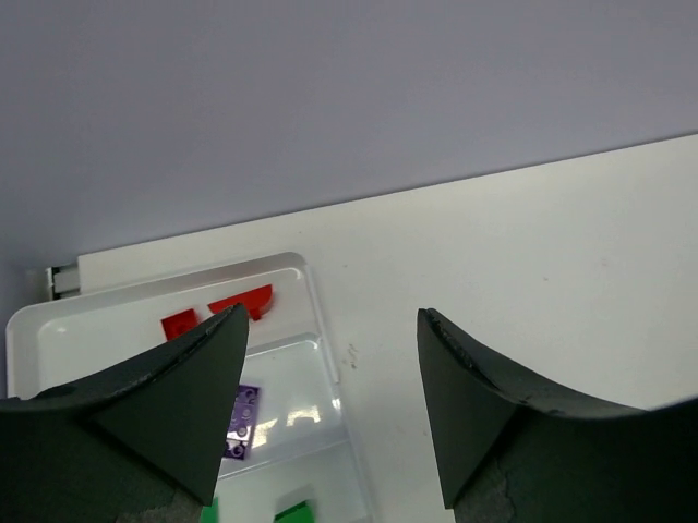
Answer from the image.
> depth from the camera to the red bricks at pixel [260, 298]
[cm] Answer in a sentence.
Relative to the camera, the red bricks at pixel [260, 298] sit at a depth of 41.4cm.
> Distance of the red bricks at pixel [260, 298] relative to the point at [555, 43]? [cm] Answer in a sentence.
The straight-line distance between the point at [555, 43] and the red bricks at pixel [260, 298] is 34.1cm.
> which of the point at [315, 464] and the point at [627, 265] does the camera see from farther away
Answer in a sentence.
Between the point at [627, 265] and the point at [315, 464], the one that lies farther from the camera is the point at [627, 265].
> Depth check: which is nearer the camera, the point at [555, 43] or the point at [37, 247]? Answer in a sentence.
Of the point at [37, 247] and the point at [555, 43], the one nearer the lens is the point at [555, 43].
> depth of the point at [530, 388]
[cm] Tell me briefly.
The camera is separated from the point at [530, 388] by 8.0cm.
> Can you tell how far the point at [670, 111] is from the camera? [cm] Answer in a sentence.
Seen from the camera, the point at [670, 111] lies at a depth of 51.5cm.
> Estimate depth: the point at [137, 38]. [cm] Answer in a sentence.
From the viewpoint of this photo, the point at [137, 38] is 24.7cm away.
